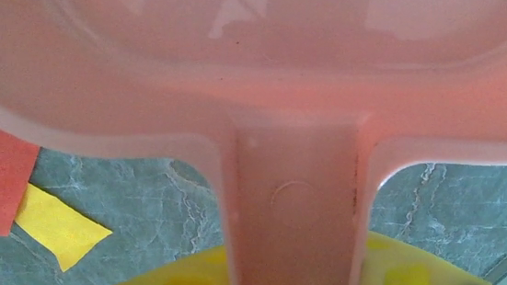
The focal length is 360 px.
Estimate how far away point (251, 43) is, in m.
0.084
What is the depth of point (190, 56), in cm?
8.5
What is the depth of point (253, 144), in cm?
6.1
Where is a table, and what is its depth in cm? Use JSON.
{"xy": [156, 196], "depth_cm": 15.3}
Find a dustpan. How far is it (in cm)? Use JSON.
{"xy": [294, 3], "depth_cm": 8.1}
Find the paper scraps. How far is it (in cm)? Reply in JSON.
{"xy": [55, 225], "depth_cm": 16.2}
